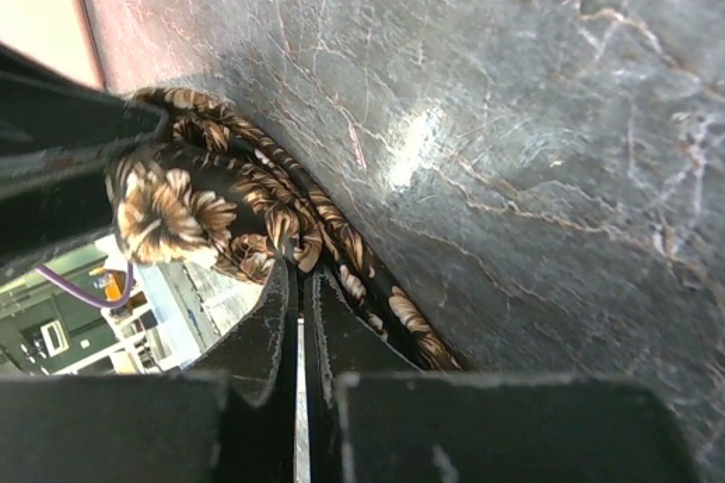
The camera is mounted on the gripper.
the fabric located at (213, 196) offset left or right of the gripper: 2.4 cm left
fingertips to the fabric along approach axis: 1.3 cm
